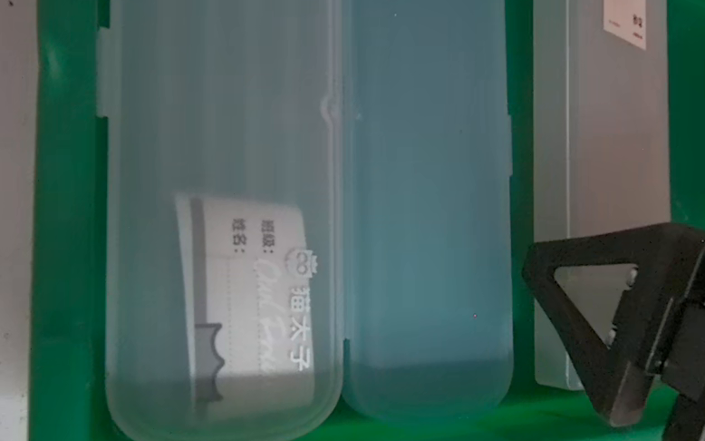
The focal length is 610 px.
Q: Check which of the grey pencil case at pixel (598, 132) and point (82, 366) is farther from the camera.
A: the grey pencil case at pixel (598, 132)
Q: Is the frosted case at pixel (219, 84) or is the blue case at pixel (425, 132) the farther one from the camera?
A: the blue case
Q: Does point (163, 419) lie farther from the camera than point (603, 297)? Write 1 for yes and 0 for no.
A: 0
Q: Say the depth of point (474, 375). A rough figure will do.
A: 24 cm
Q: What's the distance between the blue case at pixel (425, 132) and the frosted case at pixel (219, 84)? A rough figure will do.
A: 8 cm
